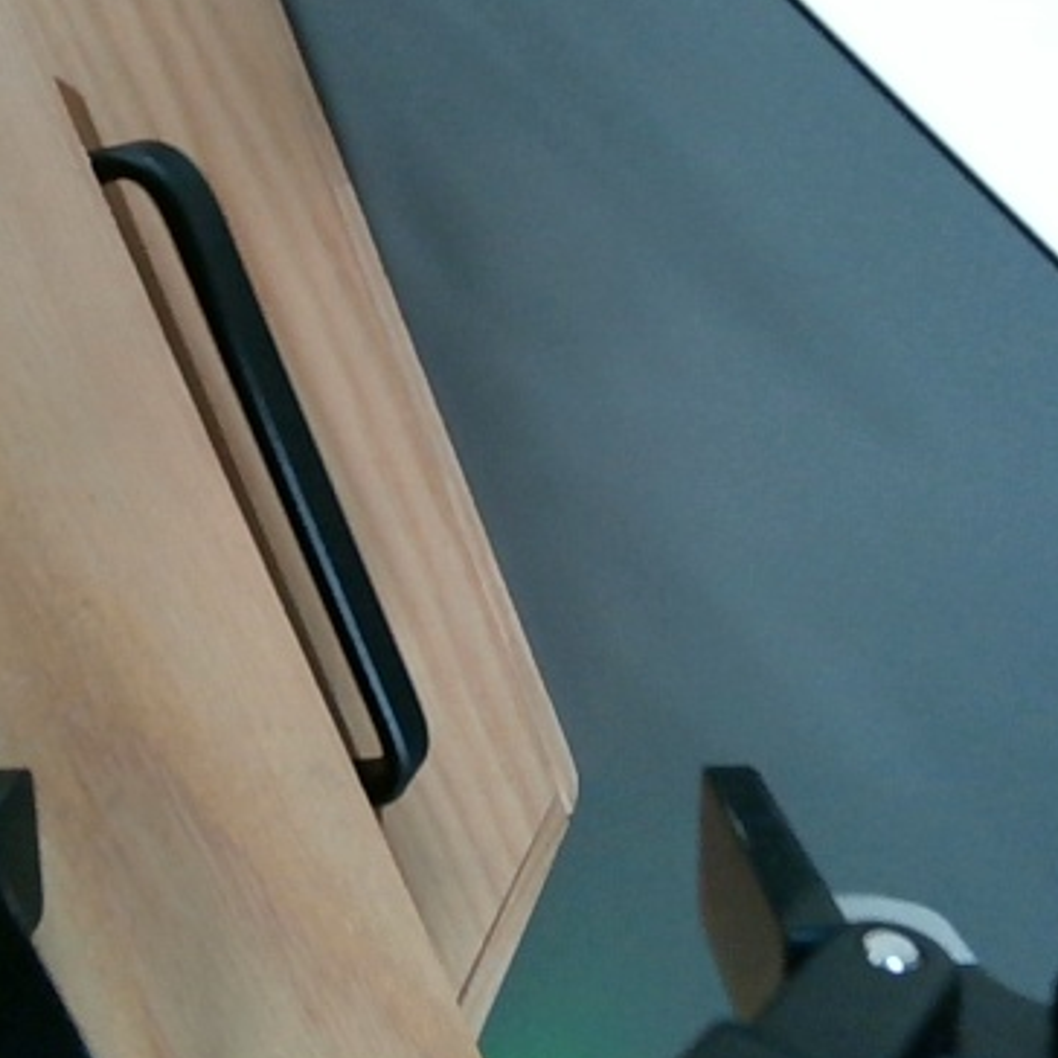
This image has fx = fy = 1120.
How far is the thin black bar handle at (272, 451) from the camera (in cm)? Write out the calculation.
Physical size ≈ 15.9 cm
Edges: (137, 143), (413, 774)
Size in the image = √((413 − 137)² + (774 − 143)²) = 689 px
Depth = focal length × physical size ÷ size in the image = 1120 × 15.9 ÷ 689 = 25.8 cm
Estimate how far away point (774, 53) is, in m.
0.30
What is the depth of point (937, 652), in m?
0.34
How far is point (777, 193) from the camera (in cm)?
31.3
